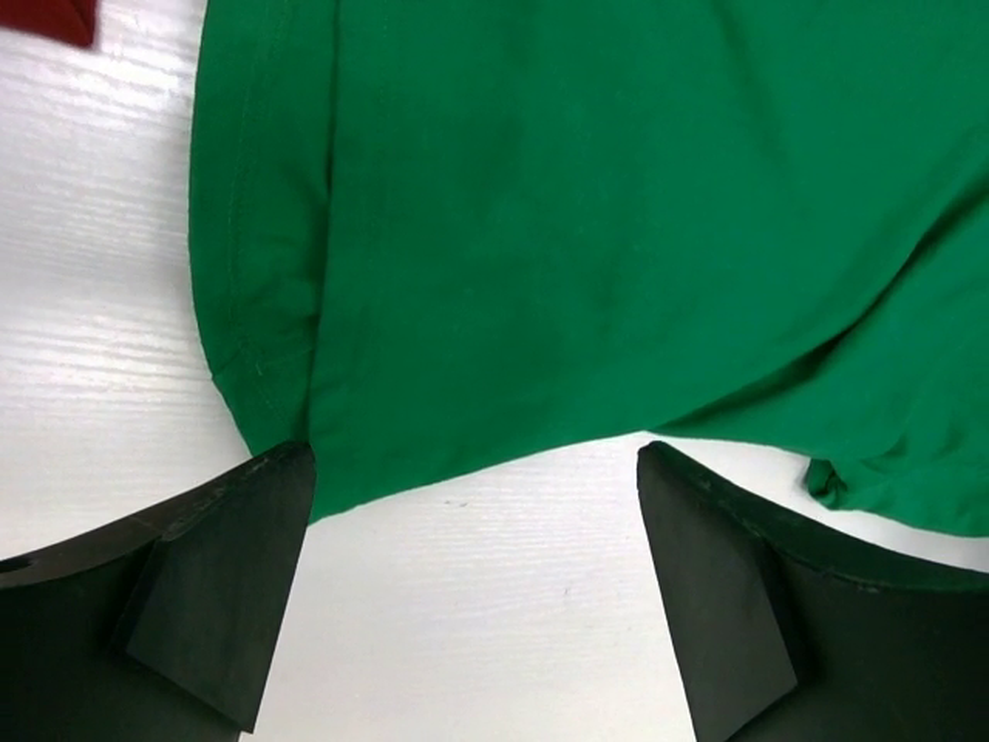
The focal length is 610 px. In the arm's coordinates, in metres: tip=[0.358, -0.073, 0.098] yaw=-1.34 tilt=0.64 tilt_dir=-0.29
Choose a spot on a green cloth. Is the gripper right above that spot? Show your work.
Green cloth: pixel (499, 231)
Spot straight below the gripper: (411, 360)
Offset right in the image ≈ 0.033 m
Offset up in the image ≈ 0.043 m
Image right, in the arm's axes = (cos(yaw), sin(yaw)) = (cos(-1.34), sin(-1.34)) = (0.229, -0.973)
Image up, in the arm's axes = (-sin(yaw), cos(yaw)) = (0.973, 0.229)
Move = offset right × image right + offset up × image up = 0.033 × (0.229, -0.973) + 0.043 × (0.973, 0.229) = (0.049, -0.022) m
Goal = tip + move = (0.358, -0.073) + (0.049, -0.022) = (0.407, -0.095) m
Length of the move = √(0.049² + (-0.022)²) = 0.054 m
Lined up (within 0.02 m)? 0.054 ≥ 0.02, so no
